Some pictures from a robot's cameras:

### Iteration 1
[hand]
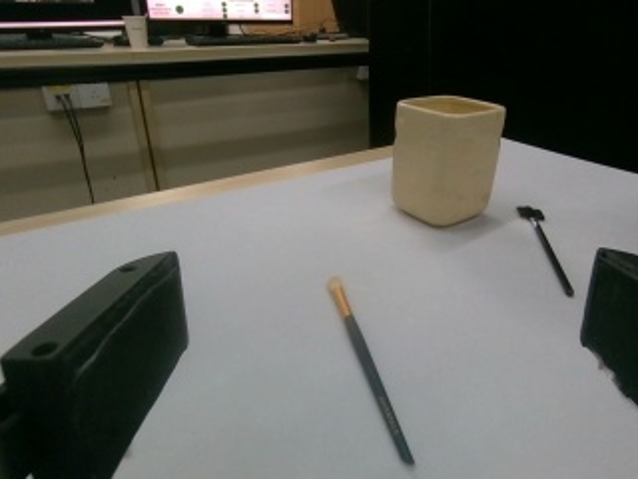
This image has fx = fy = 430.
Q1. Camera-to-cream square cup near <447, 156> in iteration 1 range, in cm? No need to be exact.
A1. 38


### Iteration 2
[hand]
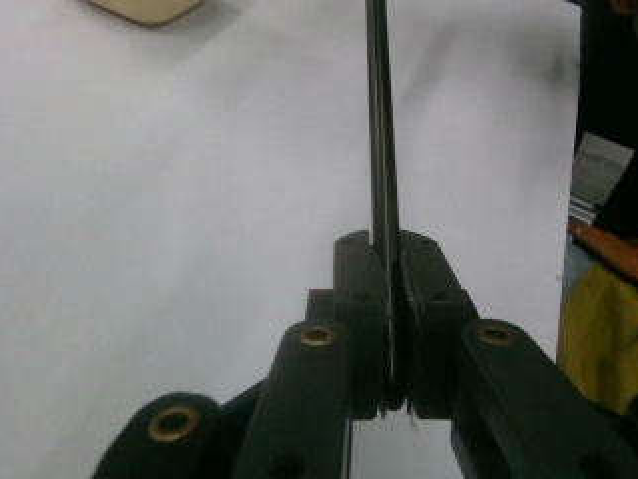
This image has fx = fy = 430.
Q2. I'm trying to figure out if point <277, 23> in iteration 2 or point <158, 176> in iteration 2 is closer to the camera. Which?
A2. point <158, 176> in iteration 2


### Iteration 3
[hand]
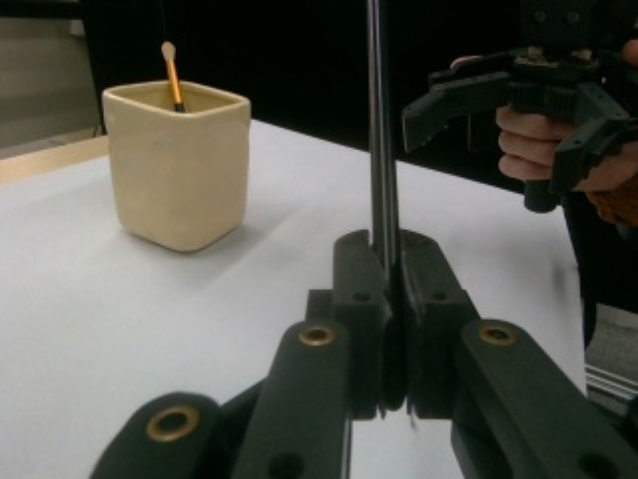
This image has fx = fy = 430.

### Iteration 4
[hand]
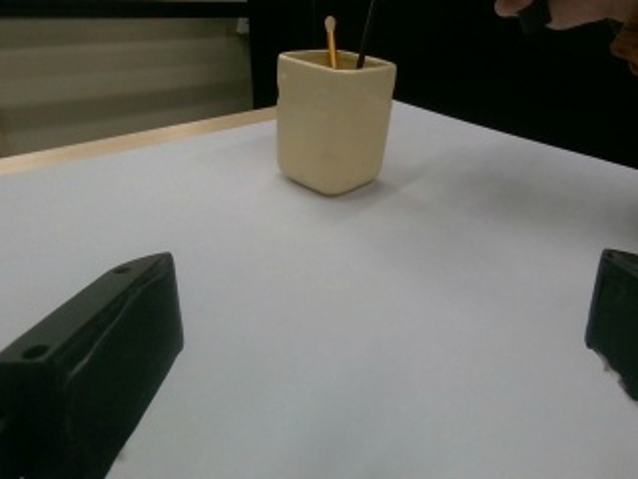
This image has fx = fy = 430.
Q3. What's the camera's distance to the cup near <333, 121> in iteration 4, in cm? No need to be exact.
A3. 35

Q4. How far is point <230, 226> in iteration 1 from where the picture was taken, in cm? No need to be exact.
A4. 43

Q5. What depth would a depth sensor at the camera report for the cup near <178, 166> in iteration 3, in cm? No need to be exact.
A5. 30

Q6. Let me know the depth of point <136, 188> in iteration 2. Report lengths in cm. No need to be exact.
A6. 21

